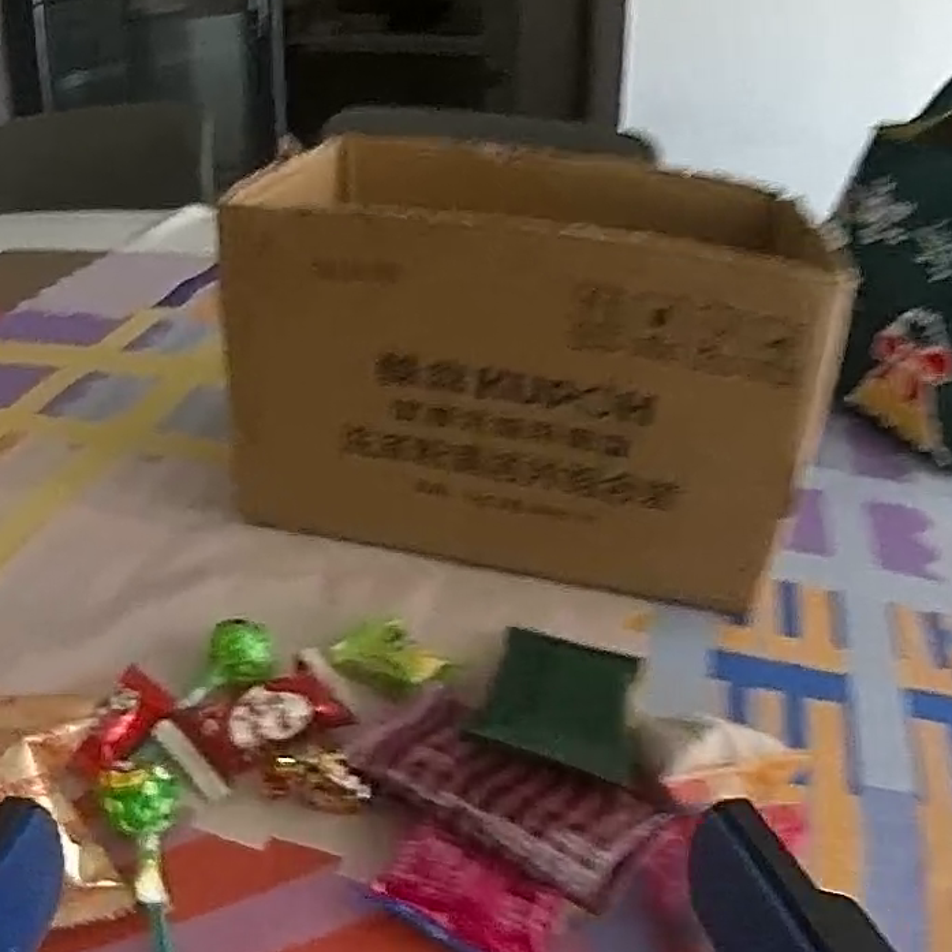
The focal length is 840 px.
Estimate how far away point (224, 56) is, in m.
1.570
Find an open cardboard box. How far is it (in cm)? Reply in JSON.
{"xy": [515, 388], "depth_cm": 29.6}
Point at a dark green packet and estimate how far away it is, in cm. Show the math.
Position in the image: (556, 702)
Endpoints: (486, 685), (628, 722)
Apparent span = sqrt((628 - 486)^2 + (722 - 685)^2) = 147 px
Real span ≈ 4.7 cm
Distance = focal length * real span / apparent span = 840 * 4.7 / 147 = 26.9 cm
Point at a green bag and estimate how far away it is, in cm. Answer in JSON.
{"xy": [951, 292], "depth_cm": 37.1}
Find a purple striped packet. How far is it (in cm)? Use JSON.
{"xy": [501, 798], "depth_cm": 23.4}
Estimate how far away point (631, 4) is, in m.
1.148
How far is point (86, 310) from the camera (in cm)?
61.7
